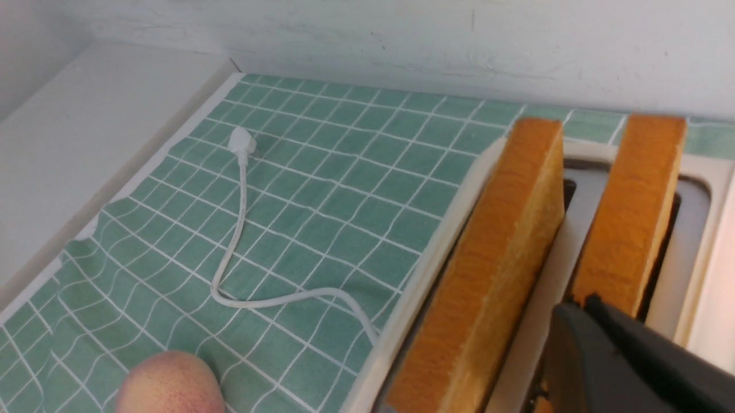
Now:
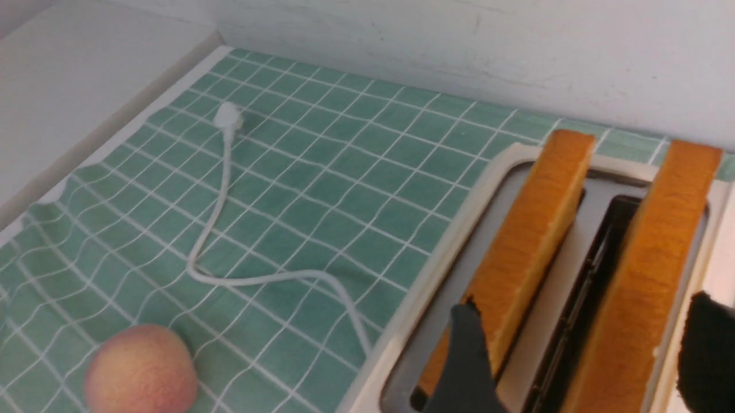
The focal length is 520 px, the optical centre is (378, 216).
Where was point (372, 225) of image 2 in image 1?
[386, 237]
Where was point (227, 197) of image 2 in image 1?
[246, 220]
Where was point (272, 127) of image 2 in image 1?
[285, 147]
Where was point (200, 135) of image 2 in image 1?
[219, 162]
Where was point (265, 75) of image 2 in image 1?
[276, 97]
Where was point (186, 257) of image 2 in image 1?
[210, 282]
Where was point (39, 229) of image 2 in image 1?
[76, 264]
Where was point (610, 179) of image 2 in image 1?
[602, 169]
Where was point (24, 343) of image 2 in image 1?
[66, 373]
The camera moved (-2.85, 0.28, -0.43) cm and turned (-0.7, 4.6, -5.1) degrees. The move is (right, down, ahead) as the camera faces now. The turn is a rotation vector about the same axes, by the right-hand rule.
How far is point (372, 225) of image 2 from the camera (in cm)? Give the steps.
Match in image 1: (386, 237)
Lens distortion: small
Corrected for the turn = (386, 237) rotated by (0.7, -4.6, 5.1) degrees = (343, 229)
Disparity in x = 343 - 372 = -29 px
Pixels from centre = 343 - 378 = -35 px
Depth = (focal length * move right - pixels from centre * move ahead) / disparity = (520 * (-2.85) - (-35) * (-0.43)) / (-29) = (-1482 - 15.05) / (-29) = -1497.05 / (-29) = 51.6 cm
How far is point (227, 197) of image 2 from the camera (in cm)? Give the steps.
Match in image 1: (246, 220)
Lens distortion: small
Corrected for the turn = (246, 220) rotated by (0.7, -4.6, 5.1) degrees = (201, 200)
Disparity in x = 201 - 227 = -26 px
Pixels from centre = 201 - 378 = -177 px
Depth = (focal length * move right - pixels from centre * move ahead) / disparity = (520 * (-2.85) - (-177) * (-0.43)) / (-26) = (-1482 - 76.11) / (-26) = -1558.11 / (-26) = 59.9 cm
